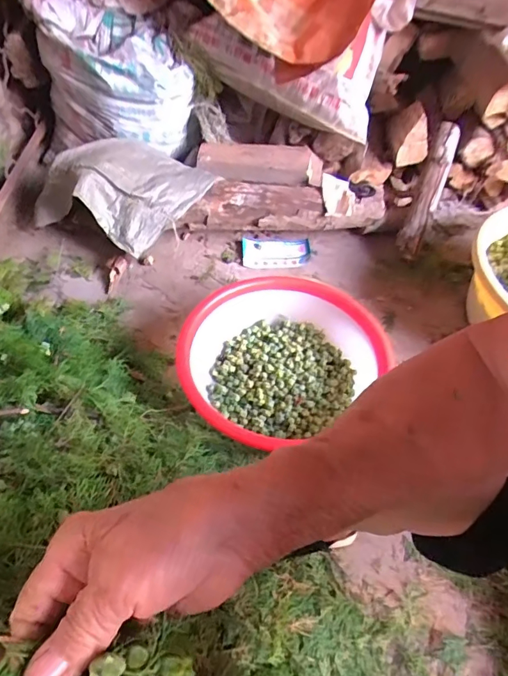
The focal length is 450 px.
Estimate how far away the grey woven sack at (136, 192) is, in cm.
102.3
